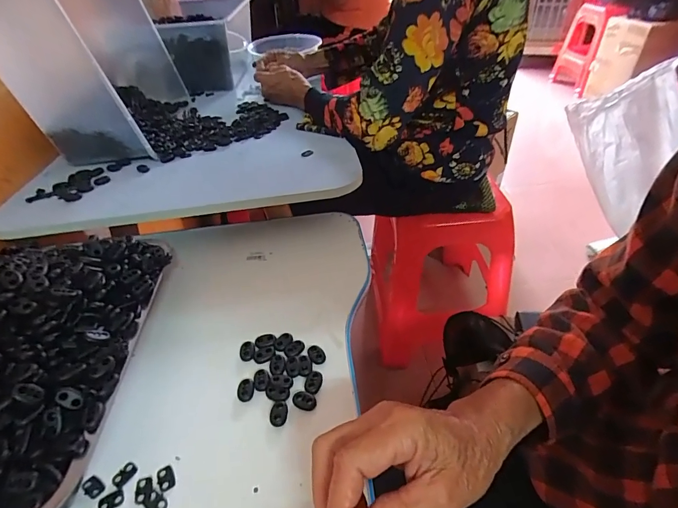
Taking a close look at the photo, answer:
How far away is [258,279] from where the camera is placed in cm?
48.4

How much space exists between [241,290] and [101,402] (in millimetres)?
195

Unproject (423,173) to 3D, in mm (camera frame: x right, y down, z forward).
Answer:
(166, -157, 757)

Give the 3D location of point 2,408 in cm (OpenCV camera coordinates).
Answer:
(-23.9, 11.0, 27.4)

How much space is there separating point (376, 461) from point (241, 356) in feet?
0.667

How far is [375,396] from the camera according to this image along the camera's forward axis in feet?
3.607

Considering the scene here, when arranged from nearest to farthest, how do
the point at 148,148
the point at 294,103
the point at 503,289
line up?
the point at 148,148 → the point at 294,103 → the point at 503,289

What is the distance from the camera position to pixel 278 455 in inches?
12.32

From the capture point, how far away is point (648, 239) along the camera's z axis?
0.298m

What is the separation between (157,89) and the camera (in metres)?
0.822

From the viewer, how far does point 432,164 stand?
75.2 centimetres

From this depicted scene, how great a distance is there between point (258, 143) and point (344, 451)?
0.528 meters

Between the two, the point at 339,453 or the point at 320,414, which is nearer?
the point at 339,453

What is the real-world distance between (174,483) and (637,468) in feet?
1.253

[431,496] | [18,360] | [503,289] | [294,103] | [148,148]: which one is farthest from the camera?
[503,289]

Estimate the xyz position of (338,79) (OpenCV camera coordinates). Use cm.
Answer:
(-0.1, -44.2, 97.5)

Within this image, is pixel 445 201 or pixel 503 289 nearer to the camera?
pixel 445 201

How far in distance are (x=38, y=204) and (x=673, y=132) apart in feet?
5.406

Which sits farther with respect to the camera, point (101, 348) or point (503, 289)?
point (503, 289)

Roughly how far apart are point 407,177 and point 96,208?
1.737 feet

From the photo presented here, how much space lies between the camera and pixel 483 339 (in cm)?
73.7

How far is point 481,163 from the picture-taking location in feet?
2.521

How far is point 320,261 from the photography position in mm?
504
